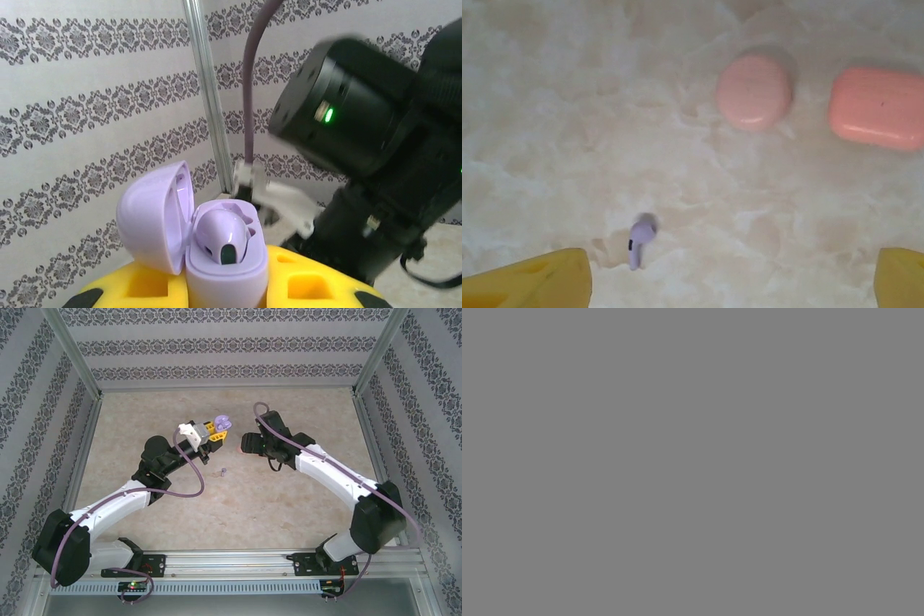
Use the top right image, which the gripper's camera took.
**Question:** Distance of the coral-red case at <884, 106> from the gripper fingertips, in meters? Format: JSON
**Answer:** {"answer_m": 0.158}

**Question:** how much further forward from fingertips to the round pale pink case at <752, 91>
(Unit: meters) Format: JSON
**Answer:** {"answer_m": 0.159}

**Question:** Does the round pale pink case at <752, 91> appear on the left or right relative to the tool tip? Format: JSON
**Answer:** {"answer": "right"}

